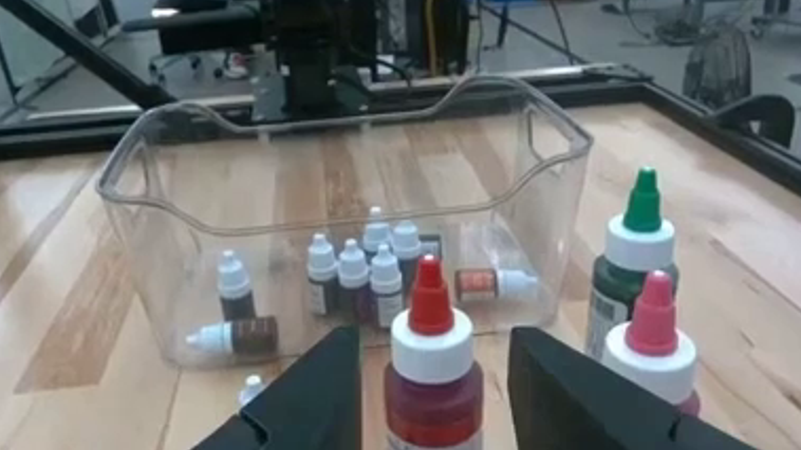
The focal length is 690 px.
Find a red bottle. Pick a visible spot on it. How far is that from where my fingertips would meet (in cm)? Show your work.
Where the fingertips would meet: at (436, 349), depth ≈ 10.9 cm
Red bottle: at (436, 381), depth ≈ 22.1 cm
Ahead = object depth − fingertip depth = 22.1 − 10.9 = 11.2 cm
Right of the fingertips ≈ 1.1 cm
Down from the fingertips ≈ 2.9 cm
Straight-line distance = √(ahead² + right² + down²) = √(11.2² + 1.1² + 2.9²) = 11.6 cm
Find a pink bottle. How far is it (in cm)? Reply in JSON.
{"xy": [652, 349], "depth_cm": 20.7}
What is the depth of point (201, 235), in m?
0.33
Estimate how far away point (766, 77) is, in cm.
316.6
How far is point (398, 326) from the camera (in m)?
0.23
